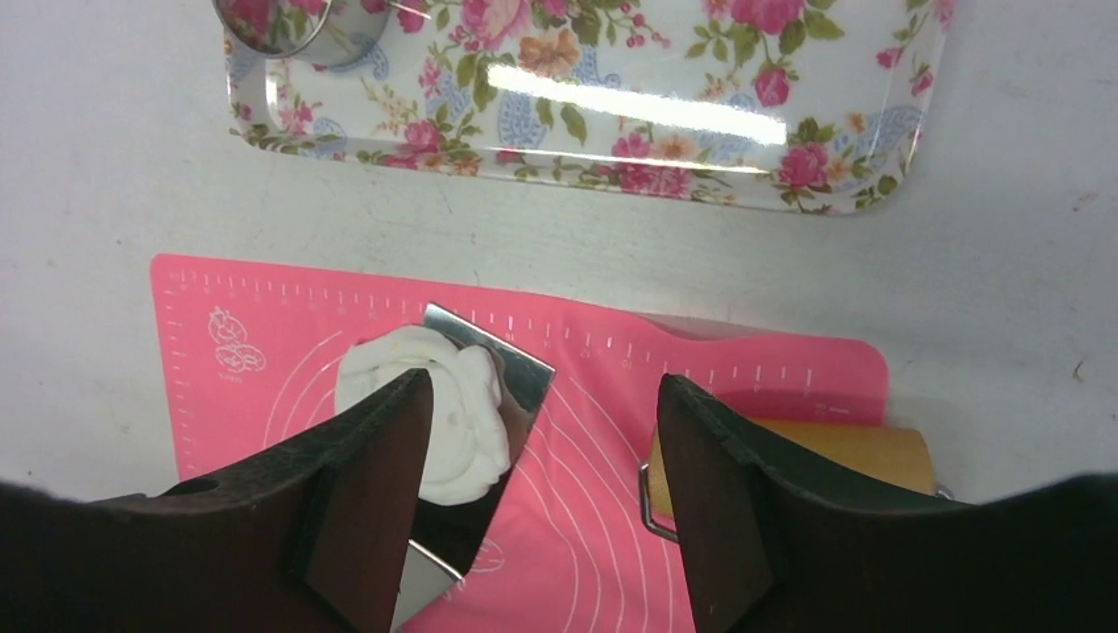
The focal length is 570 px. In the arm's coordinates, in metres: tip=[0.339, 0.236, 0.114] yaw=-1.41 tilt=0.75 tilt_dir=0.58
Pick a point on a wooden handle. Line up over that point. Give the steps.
Wooden handle: at (882, 454)
Where the gripper would land: (632, 313)
Gap right in the image ≈ 0.094 m
Gap up in the image ≈ -0.037 m
Image right, in the arm's axes = (cos(yaw), sin(yaw)) = (cos(-1.41), sin(-1.41)) = (0.160, -0.987)
Image up, in the arm's axes = (-sin(yaw), cos(yaw)) = (0.987, 0.160)
Move = gap right × image right + gap up × image up = 0.094 × (0.160, -0.987) + (-0.037) × (0.987, 0.160) = (-0.021, -0.099) m
Goal = tip + move = (0.339, 0.236) + (-0.021, -0.099) = (0.318, 0.137) m
Distance to move = √((-0.021)² + (-0.099)²) = 0.101 m
Lined up before the move (within 0.02 m)? 0.101 ≥ 0.02, so no
